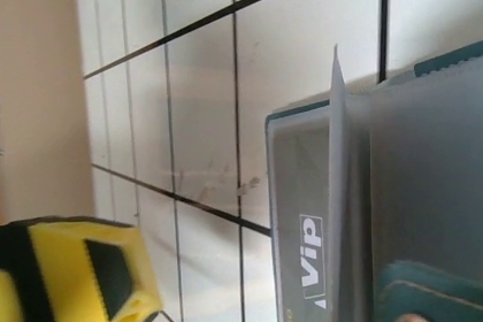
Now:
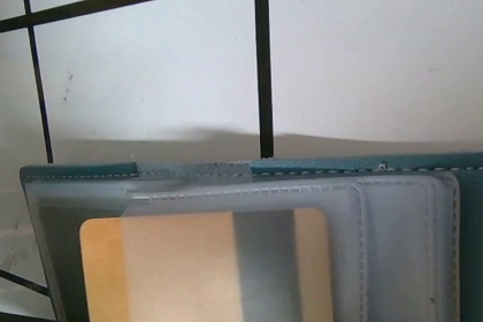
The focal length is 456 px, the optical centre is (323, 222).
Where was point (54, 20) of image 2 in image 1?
[249, 4]
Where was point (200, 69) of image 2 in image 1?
[341, 22]
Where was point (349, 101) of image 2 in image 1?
[441, 28]
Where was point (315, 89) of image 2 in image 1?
[418, 22]
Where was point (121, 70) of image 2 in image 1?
[289, 33]
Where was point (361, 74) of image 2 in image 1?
[451, 4]
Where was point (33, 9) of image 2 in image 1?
out of view
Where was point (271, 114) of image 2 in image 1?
[387, 47]
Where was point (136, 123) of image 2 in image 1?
[296, 71]
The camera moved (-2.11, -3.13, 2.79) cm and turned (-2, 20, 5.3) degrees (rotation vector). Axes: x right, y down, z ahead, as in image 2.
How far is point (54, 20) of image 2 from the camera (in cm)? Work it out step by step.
In image 1: (249, 4)
Lens distortion: small
Without the rotation = (249, 4) rotated by (2, -20, -5.3) degrees = (39, -32)
Disparity in y = -32 - 20 = -52 px
Pixels from centre = -32 - 222 = -254 px
Depth = (focal length · move down - pixels from centre · move ahead) / disparity = (456 · (-3.13) - (-254) · 2.79) / (-52) = (-1427.28 - (-708.66)) / (-52) = -718.62 / (-52) = 13.8 cm
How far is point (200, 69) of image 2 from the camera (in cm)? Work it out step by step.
In image 1: (341, 22)
Lens distortion: small
Without the rotation = (341, 22) rotated by (2, -20, -5.3) degrees = (155, -3)
Disparity in y = -3 - 69 = -72 px
Pixels from centre = -3 - 222 = -225 px
Depth = (focal length · move down - pixels from centre · move ahead) / disparity = (456 · (-3.13) - (-225) · 2.79) / (-72) = (-1427.28 - (-627.75)) / (-72) = -799.53 / (-72) = 11.1 cm
